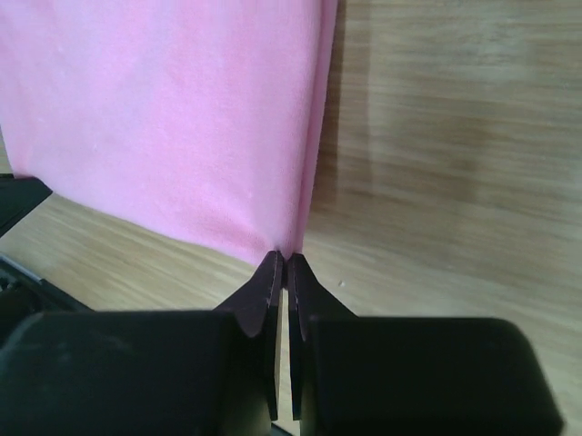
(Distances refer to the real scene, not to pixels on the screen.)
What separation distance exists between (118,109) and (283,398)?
0.163 meters

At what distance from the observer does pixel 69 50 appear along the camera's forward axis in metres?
0.192

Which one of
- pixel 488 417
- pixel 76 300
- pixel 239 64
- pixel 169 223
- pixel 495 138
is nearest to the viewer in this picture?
pixel 488 417

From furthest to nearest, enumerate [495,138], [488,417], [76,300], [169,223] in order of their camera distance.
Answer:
[76,300], [169,223], [495,138], [488,417]

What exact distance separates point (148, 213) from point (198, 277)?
59 mm

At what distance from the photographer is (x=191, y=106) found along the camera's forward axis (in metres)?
0.160

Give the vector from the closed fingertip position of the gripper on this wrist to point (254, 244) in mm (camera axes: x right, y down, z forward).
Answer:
(-15, -5, 15)

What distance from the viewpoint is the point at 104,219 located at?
277 mm

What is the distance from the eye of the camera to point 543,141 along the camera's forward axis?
107 mm

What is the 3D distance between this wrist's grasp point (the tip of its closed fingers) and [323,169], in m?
0.042

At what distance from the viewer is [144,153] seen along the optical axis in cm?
18.7

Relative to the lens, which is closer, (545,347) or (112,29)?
(545,347)

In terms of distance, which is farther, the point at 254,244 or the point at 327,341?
the point at 254,244

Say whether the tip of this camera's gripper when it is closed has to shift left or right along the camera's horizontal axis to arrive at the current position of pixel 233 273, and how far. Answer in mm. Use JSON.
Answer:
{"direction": "left", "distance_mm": 33}

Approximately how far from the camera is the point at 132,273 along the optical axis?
0.288 meters

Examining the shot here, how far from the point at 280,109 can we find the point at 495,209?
0.281 feet

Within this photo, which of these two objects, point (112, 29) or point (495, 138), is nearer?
point (495, 138)

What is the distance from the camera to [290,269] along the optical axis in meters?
0.121

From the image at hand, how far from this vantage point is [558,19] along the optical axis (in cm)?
9.5

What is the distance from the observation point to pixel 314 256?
0.575ft

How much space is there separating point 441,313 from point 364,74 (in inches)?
4.01

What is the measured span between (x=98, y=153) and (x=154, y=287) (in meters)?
0.116

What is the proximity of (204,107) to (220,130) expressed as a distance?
1.2 cm

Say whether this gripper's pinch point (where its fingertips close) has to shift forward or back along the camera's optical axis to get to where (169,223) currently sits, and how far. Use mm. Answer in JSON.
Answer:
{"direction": "forward", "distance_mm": 44}

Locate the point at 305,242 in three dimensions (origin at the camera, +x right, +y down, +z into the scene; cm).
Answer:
(0.6, 1.2, 17.5)

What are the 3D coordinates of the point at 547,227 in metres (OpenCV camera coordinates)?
(0.084, 0.003, 0.116)

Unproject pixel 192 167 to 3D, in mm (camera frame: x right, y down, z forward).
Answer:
(-48, -24, 172)
